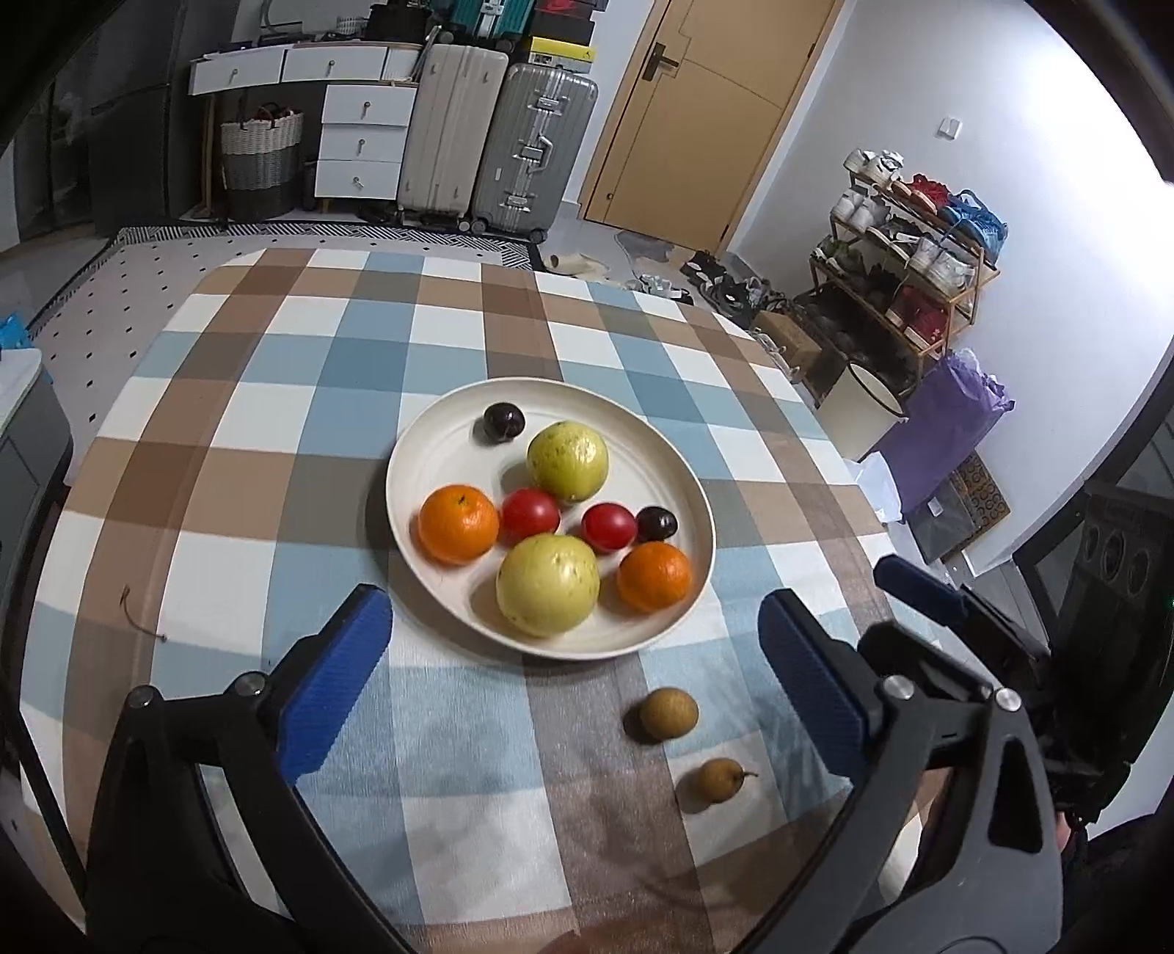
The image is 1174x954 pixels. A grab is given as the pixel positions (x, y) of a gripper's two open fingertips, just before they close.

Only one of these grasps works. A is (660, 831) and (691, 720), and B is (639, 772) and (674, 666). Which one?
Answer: B

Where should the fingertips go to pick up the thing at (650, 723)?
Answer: [[641, 674], [677, 758]]

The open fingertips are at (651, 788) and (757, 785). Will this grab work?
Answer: Yes

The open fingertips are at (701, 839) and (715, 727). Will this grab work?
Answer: Yes

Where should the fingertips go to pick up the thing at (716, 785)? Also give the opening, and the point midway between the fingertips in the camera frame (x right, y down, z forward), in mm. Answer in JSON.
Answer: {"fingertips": [[704, 741], [712, 822]], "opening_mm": 47, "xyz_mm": [69, 165, 180]}

